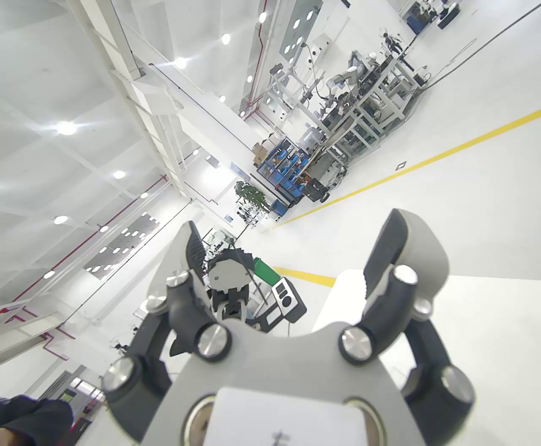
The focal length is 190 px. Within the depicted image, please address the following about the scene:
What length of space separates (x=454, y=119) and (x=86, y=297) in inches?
343.78

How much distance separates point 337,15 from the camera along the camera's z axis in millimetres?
5172

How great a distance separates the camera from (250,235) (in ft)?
21.50

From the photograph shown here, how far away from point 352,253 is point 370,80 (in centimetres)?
319.9

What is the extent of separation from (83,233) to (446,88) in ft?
29.39

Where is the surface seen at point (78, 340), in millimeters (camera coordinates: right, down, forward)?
(-5384, 3402, 4845)

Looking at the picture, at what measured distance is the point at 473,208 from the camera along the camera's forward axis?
1240 millimetres

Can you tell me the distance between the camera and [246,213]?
252.92 inches

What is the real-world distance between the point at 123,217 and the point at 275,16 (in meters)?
7.72

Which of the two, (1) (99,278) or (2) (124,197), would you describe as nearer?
(1) (99,278)

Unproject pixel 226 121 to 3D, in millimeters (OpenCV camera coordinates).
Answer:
(-1577, -2295, 4907)

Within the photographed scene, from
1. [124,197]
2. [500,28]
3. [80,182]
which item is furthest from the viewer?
[124,197]

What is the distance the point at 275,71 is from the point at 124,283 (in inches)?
274.37

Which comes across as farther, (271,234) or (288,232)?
(271,234)

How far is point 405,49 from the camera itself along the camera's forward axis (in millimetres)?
4964

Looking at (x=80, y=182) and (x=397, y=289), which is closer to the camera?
(x=397, y=289)

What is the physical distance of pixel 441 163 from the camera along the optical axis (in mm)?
1777

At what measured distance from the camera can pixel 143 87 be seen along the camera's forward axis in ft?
11.80

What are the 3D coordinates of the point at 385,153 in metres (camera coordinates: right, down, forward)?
(1.578, -0.890, 3.003)

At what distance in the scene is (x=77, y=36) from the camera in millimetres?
3195

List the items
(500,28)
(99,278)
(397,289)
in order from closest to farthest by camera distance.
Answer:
1. (397,289)
2. (500,28)
3. (99,278)

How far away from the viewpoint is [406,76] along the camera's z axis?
3518mm

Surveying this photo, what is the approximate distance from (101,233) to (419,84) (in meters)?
9.05
